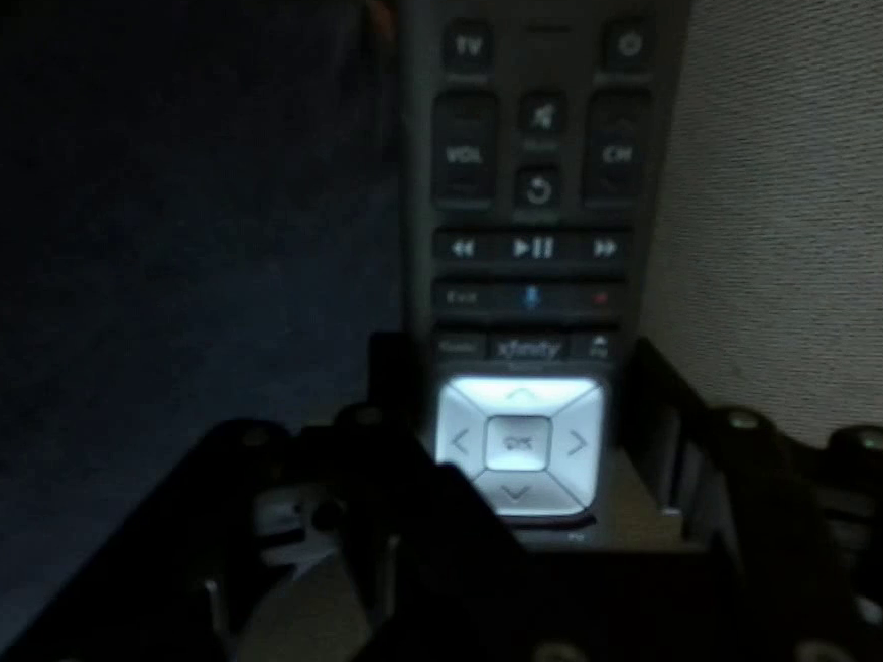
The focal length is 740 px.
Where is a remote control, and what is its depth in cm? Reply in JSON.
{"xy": [542, 23], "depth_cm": 11.8}
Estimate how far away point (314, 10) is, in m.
0.235
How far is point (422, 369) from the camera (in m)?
0.143
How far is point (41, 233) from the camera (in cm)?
19.9
